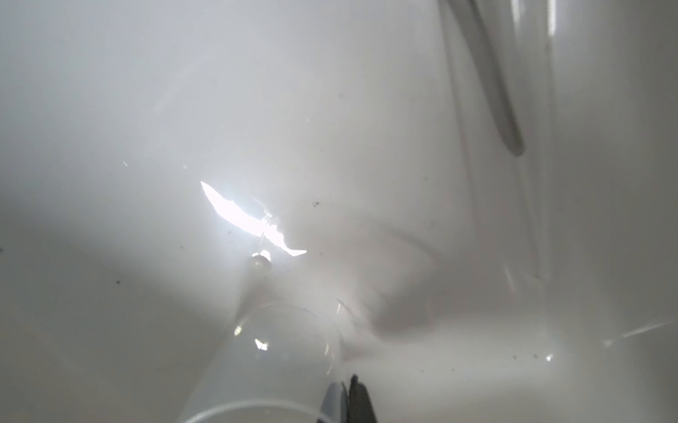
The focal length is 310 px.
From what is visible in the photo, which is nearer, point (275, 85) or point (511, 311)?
point (275, 85)

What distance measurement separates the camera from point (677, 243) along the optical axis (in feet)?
0.30

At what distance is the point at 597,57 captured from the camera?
73 millimetres

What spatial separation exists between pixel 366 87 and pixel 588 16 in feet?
0.17

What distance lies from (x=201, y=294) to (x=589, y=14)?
0.435 feet

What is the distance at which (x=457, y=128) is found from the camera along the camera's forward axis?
0.265ft

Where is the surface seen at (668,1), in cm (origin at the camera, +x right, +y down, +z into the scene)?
(7.3, -4.3, 6.7)

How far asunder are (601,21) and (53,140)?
0.14 m

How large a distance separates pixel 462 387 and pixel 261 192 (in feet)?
0.38

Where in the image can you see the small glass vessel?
(259, 371)

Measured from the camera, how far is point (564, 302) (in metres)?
0.10

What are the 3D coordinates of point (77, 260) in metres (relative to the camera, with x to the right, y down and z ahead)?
(-0.087, 0.016, 0.104)

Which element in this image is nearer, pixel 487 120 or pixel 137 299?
pixel 487 120

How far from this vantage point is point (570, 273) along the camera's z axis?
0.327 feet

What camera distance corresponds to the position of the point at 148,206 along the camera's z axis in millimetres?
93

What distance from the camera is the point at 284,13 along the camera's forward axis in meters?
0.07

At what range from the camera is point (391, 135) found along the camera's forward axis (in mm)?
82
